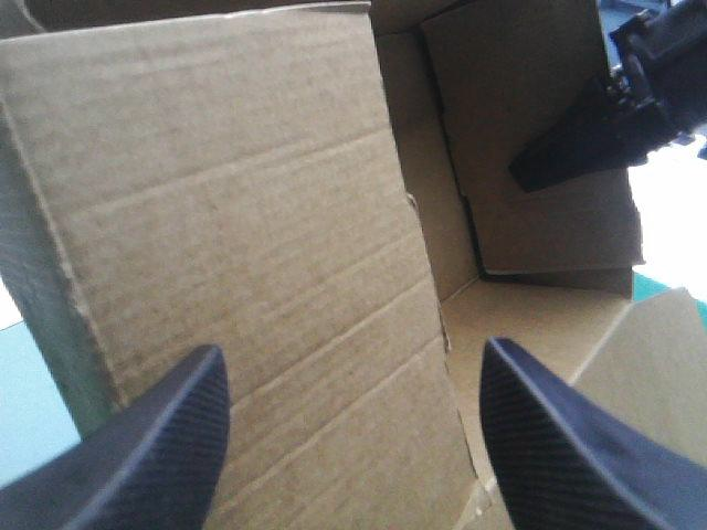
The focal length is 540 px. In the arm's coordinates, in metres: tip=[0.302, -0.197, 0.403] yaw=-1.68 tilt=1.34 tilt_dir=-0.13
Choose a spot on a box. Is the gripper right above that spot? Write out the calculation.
Box: pixel (227, 181)
Spot straight below the gripper: (338, 524)
Gap right in the picture ≈ -0.033 m
Gap up in the picture ≈ 0.038 m
Picture right, in the arm's axes = (cos(yaw), sin(yaw)) = (cos(-1.68), sin(-1.68)) = (-0.109, -0.994)
Picture up, in the arm's axes = (-sin(yaw), cos(yaw)) = (0.994, -0.109)
Move = gap right * picture right + gap up * picture up = -0.033 * (-0.109, -0.994) + 0.038 * (0.994, -0.109) = (0.041, 0.029) m
Goal = tip + move = (0.302, -0.197) + (0.041, 0.029) = (0.343, -0.168) m
Distance to move = sqrt(0.041^2 + 0.029^2) = 0.050 m
Lined up (within 0.02 m)? 0.050 >= 0.02, so no
